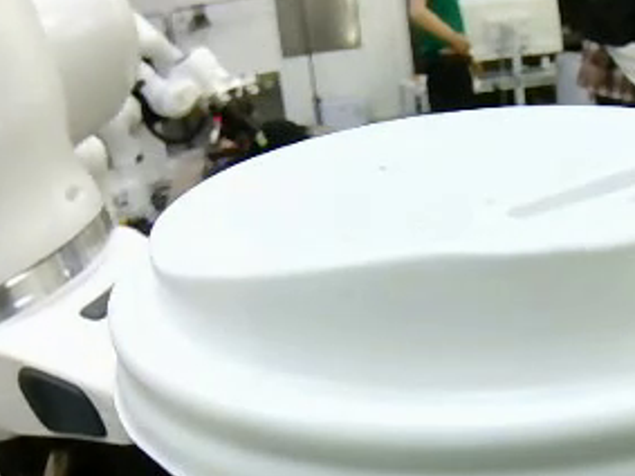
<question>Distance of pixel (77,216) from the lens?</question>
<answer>26.2 cm</answer>
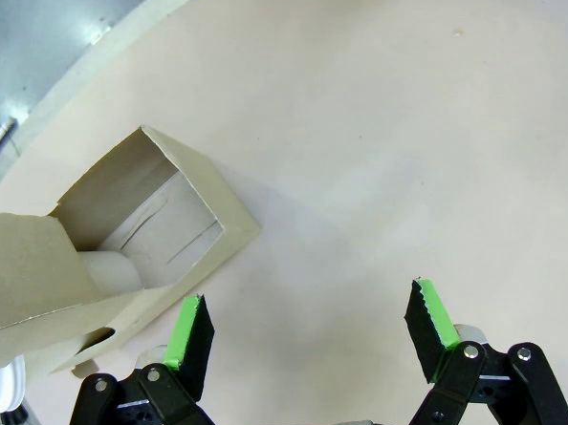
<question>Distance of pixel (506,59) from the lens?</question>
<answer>24.3 cm</answer>
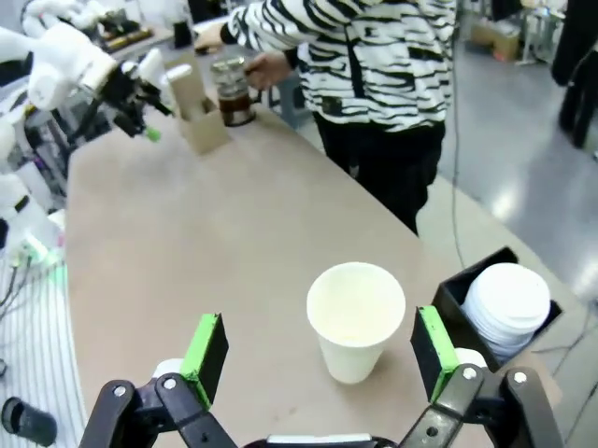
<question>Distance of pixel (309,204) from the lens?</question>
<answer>62.7 cm</answer>
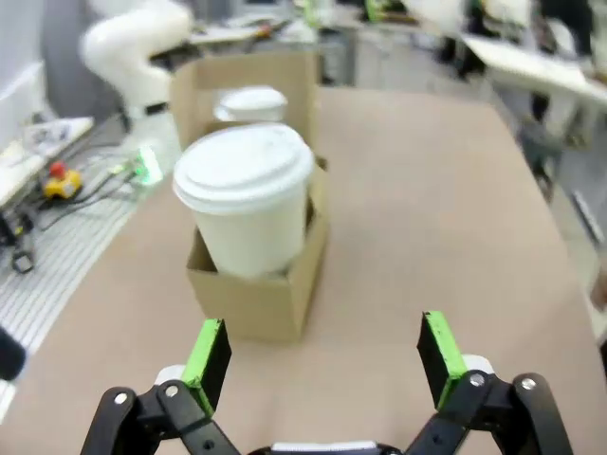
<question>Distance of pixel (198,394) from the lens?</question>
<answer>9.7 cm</answer>
